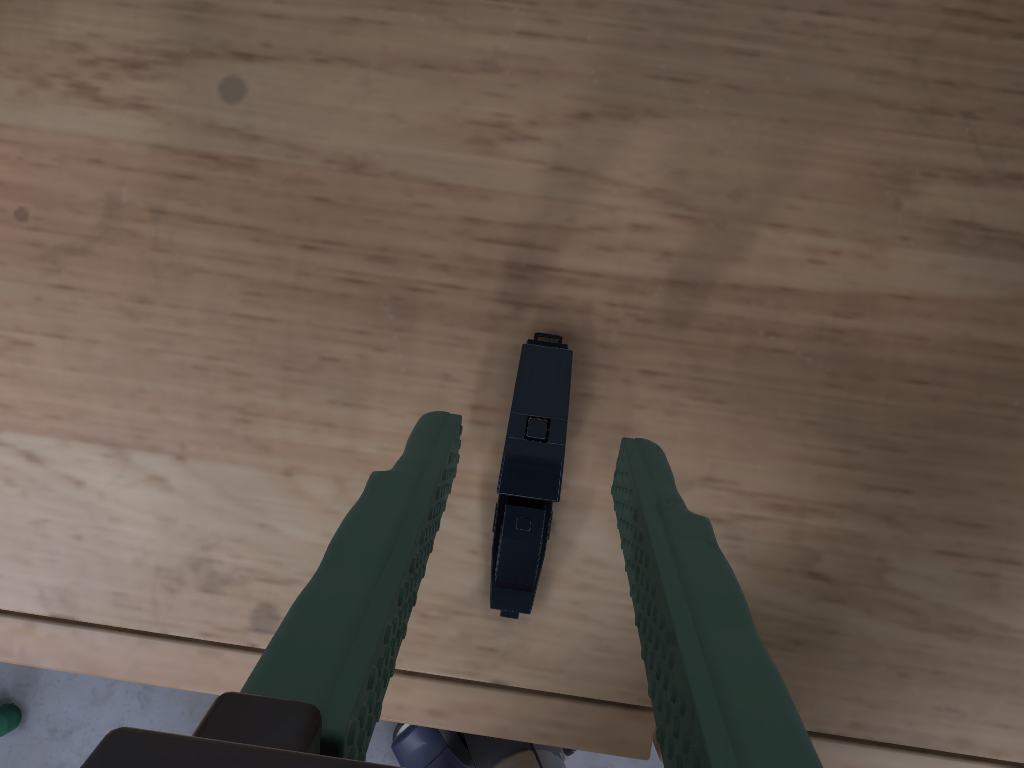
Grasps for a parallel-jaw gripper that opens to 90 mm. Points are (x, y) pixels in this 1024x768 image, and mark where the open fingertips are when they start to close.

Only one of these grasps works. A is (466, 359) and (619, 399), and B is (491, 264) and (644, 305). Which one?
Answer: A

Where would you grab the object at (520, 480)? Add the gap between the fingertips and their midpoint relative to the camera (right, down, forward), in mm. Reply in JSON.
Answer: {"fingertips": [[477, 407], [598, 429]], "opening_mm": 42, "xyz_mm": [9, 12, 209]}

